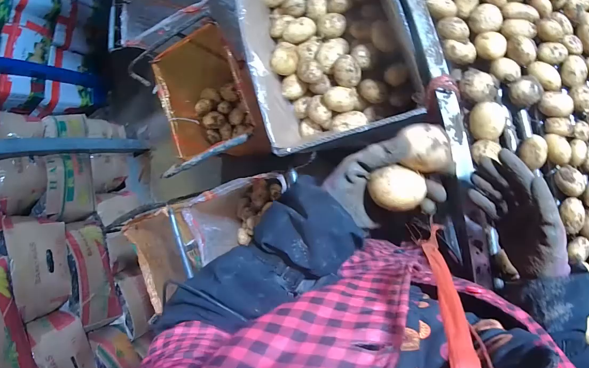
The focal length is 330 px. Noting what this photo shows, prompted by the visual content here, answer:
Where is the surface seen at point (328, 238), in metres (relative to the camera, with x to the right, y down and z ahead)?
(0.034, 0.055, 0.331)

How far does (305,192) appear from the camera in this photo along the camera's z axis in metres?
0.343

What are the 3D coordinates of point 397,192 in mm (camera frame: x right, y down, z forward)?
(102, 7, 315)

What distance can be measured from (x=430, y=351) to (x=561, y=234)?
216 mm

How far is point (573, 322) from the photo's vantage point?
9.37 inches

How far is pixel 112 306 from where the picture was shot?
116.5 cm

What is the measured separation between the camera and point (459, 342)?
0.109m

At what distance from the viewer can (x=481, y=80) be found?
400 millimetres

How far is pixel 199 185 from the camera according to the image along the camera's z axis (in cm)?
151.0

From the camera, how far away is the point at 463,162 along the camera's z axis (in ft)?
1.297

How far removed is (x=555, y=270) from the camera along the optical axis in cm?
26.0

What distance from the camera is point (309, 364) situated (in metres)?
0.148

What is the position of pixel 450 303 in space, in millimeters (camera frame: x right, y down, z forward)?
(72, 54, 133)
